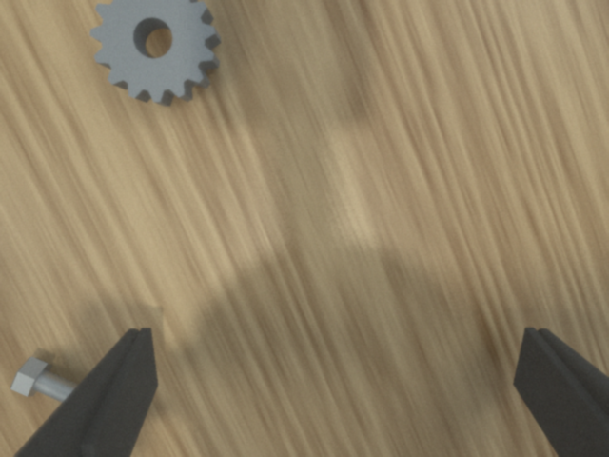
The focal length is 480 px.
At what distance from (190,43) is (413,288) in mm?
73

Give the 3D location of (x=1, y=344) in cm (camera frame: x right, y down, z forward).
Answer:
(-7.2, 2.7, 11.4)

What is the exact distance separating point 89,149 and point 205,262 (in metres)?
0.036

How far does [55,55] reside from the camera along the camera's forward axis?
10.5 cm

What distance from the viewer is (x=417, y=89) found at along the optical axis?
0.350 ft

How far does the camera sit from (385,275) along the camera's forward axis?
0.369 feet

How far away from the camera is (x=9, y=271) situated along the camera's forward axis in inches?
4.38

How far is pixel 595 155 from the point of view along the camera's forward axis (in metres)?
0.109

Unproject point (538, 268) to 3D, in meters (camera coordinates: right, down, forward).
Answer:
(0.055, 0.010, 0.113)

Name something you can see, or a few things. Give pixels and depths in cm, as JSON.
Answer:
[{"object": "gear", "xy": [168, 69], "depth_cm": 9.8}, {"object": "bolt", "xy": [41, 381], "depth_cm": 10.9}]

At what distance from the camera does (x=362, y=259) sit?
0.112 m

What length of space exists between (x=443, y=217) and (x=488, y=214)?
0.010 meters

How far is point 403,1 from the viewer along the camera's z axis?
0.341 ft

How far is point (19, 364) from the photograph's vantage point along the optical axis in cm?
11.4

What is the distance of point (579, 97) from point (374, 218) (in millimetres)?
53
